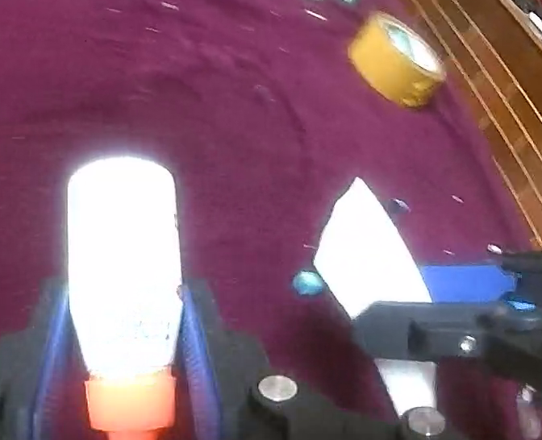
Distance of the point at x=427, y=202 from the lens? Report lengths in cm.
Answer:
46.5
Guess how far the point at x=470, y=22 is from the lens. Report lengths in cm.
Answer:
117.1
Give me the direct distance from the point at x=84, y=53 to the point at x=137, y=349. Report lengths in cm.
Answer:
29.0
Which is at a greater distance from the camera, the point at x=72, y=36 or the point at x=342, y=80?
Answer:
point at x=342, y=80
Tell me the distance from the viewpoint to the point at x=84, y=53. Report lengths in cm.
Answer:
32.9
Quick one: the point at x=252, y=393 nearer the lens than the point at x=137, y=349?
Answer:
Yes
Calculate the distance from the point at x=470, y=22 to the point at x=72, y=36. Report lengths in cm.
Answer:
114.9
